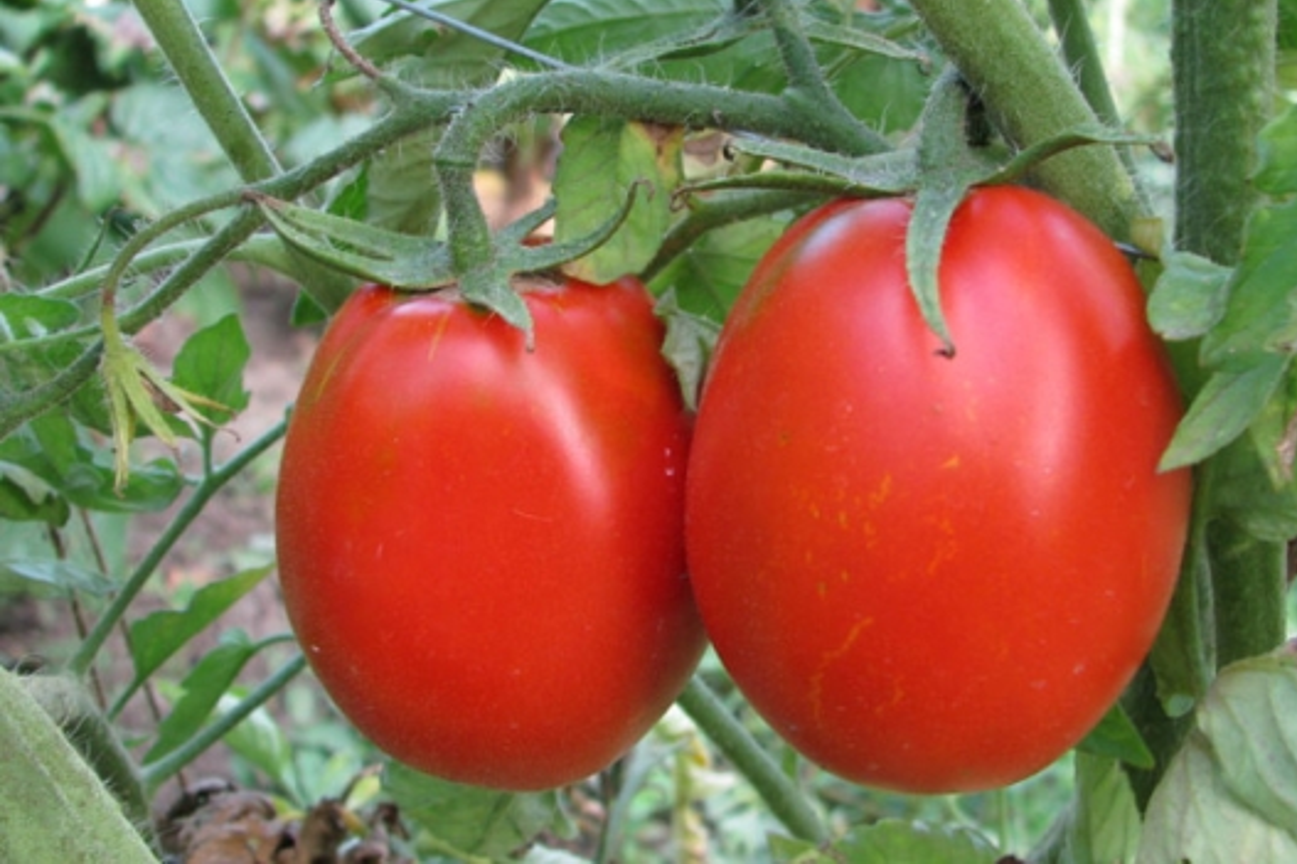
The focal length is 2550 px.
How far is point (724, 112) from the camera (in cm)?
34.8
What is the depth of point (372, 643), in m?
0.33
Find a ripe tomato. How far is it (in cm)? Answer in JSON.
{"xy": [933, 493], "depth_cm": 30.2}
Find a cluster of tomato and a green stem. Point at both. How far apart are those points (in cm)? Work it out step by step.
Cluster of tomato: pixel (744, 505), depth ≈ 31.4 cm
Green stem: pixel (166, 547), depth ≈ 43.6 cm
Offset in the image plane ≈ 10.0 cm
Depth offset = 43.6 − 31.4 = 12.2 cm
Total distance = √(offset in the image plane² + depth offset²) = √(10.0² + 12.2²) = 15.8 cm
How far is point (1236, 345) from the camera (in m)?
0.29
